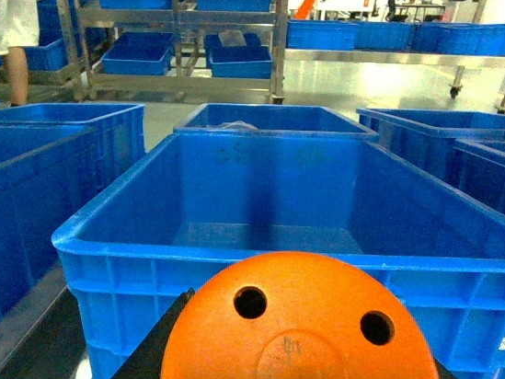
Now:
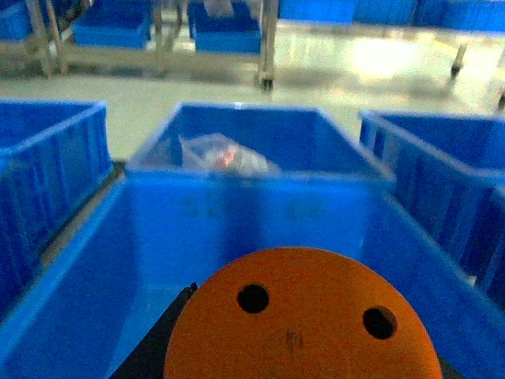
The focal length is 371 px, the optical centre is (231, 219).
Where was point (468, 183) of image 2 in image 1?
[437, 137]
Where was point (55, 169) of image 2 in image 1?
[110, 145]
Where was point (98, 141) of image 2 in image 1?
[138, 133]
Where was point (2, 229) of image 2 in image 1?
[83, 171]
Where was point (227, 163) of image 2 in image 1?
hidden
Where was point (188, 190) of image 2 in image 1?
[221, 141]
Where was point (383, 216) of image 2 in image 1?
[369, 155]
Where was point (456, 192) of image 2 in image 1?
[430, 147]
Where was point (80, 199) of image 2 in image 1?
hidden
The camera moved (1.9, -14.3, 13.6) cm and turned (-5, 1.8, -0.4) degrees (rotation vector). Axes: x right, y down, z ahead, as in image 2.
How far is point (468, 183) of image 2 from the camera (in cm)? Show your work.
Match in image 1: (437, 137)
Lens distortion: small
With the camera's turn undone = (437, 137) rotated by (5, -1.8, 0.4) degrees = (427, 105)
Disparity in y = 105 - 183 = -78 px
Pixels from centre = 105 - 219 = -114 px
Depth = (focal length · move down - pixels from centre · move ahead) / disparity = (371 · (-14.3) - (-114) · 13.6) / (-78) = (-5305.3 - (-1550.4)) / (-78) = -3754.9 / (-78) = 48.1 cm
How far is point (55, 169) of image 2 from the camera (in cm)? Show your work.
Match in image 1: (110, 145)
Lens distortion: small
With the camera's turn undone = (110, 145) rotated by (5, -1.8, 0.4) degrees = (95, 109)
Disparity in y = 109 - 169 = -60 px
Pixels from centre = 109 - 219 = -110 px
Depth = (focal length · move down - pixels from centre · move ahead) / disparity = (371 · (-14.3) - (-110) · 13.6) / (-60) = (-5305.3 - (-1496)) / (-60) = -3809.3 / (-60) = 63.5 cm
